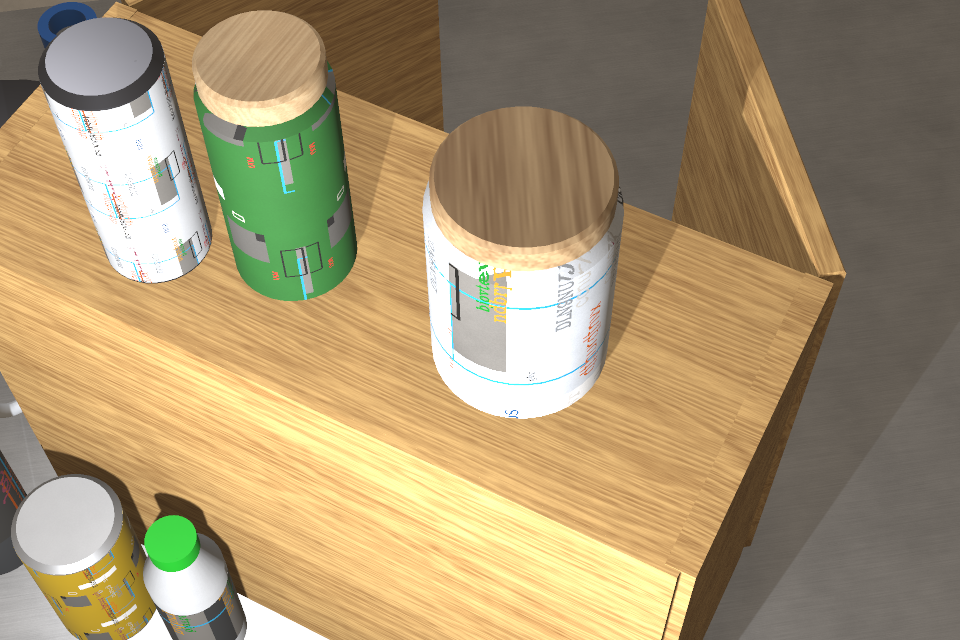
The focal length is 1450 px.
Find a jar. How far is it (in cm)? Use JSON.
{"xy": [276, 152], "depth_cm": 60.4}
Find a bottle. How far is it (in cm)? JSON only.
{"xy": [191, 583], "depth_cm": 84.9}
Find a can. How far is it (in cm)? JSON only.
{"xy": [127, 146], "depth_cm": 62.1}
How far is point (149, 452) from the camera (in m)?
0.827
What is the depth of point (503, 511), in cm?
65.5
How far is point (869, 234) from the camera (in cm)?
112.3
